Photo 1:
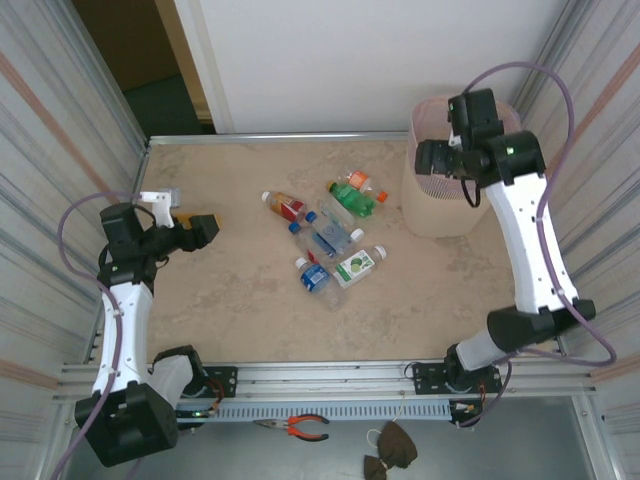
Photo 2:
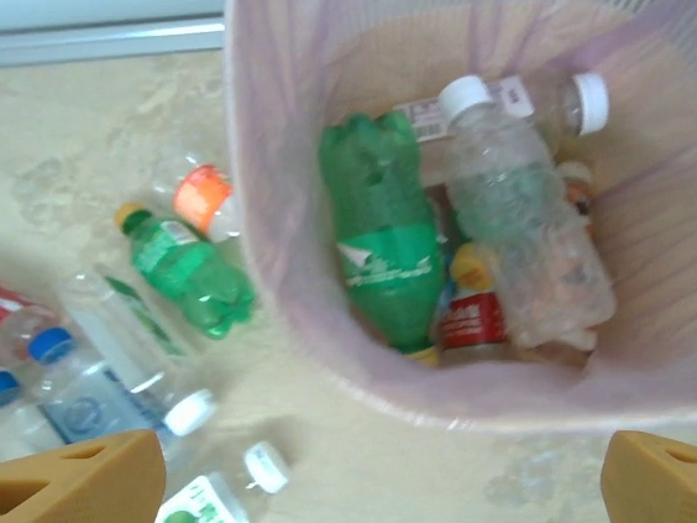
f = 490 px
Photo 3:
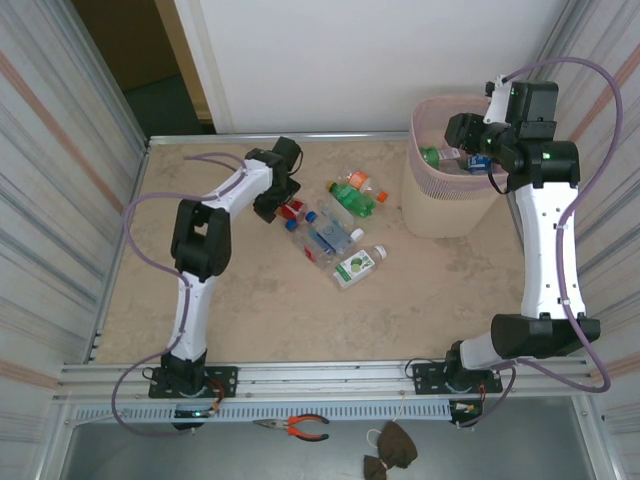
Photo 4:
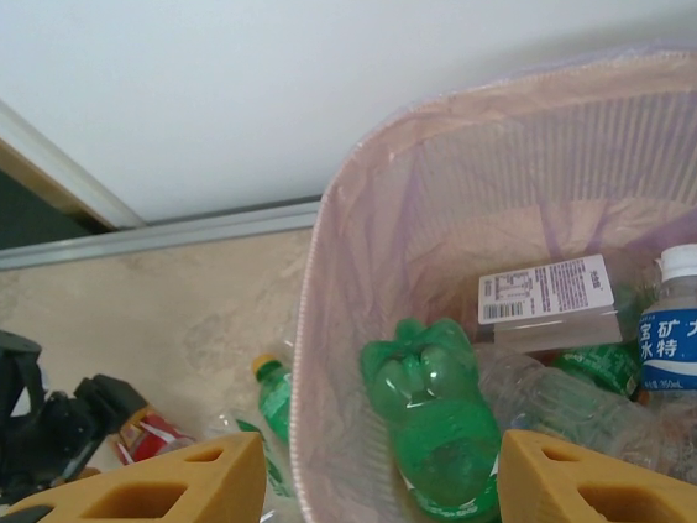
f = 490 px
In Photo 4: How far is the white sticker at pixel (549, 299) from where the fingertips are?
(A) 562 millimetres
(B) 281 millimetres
B

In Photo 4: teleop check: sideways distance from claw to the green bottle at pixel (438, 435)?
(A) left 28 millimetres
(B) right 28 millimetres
B

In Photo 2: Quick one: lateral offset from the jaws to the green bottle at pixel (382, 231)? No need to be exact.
Left 1 millimetre

